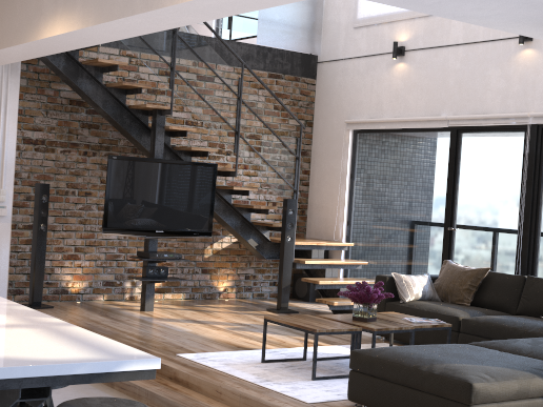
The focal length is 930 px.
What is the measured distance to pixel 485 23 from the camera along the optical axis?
4.01 m

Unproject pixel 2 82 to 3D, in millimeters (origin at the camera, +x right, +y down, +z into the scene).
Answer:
(-2618, -1178, 9097)

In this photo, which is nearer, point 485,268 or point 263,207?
point 485,268

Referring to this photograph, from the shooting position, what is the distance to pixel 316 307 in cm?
1047

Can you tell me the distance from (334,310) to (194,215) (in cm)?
192

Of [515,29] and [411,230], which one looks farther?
[411,230]

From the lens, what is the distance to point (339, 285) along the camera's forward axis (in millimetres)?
9943

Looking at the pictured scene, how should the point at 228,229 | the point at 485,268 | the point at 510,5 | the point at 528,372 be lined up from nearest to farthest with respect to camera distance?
the point at 510,5, the point at 528,372, the point at 485,268, the point at 228,229

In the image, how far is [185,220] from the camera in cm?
928

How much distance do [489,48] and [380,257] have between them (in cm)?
261

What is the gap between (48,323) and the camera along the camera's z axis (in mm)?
3611

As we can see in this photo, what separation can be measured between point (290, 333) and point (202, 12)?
403 cm

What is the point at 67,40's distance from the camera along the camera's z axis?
645 cm

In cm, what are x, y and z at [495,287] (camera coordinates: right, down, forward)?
(198, 74, 824)

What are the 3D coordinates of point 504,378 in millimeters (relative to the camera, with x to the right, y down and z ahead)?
(1262, 946, 5044)

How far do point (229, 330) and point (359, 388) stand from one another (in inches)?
115

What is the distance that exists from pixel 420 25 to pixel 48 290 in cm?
475

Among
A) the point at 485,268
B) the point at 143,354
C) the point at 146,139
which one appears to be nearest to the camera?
the point at 143,354

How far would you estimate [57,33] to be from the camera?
6.23 metres

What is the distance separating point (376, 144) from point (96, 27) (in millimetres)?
5182

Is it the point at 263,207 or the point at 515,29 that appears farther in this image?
the point at 263,207

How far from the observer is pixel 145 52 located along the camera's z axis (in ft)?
29.2

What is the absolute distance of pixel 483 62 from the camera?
914 centimetres
